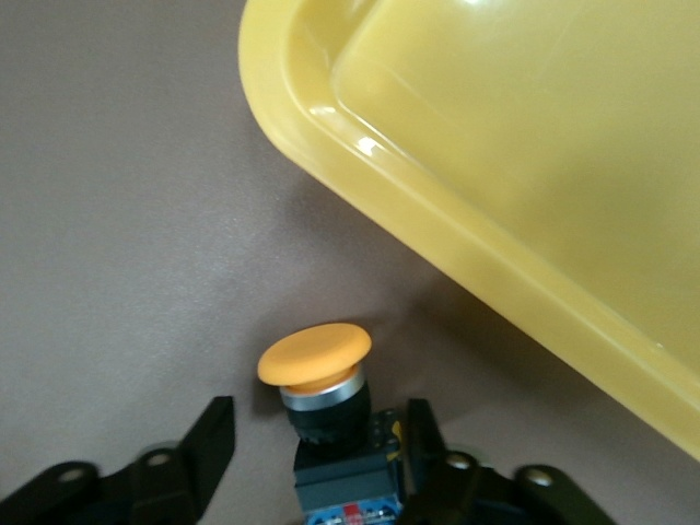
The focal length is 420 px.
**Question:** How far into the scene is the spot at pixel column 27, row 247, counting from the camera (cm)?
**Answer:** 16.7

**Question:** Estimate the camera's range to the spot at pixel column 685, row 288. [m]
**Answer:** 0.150

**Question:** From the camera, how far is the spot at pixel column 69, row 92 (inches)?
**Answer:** 6.2

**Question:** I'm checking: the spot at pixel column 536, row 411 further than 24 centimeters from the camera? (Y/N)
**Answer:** N

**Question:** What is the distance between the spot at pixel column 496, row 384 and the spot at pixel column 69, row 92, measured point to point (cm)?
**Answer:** 19.5

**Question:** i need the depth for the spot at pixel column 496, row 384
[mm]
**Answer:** 159

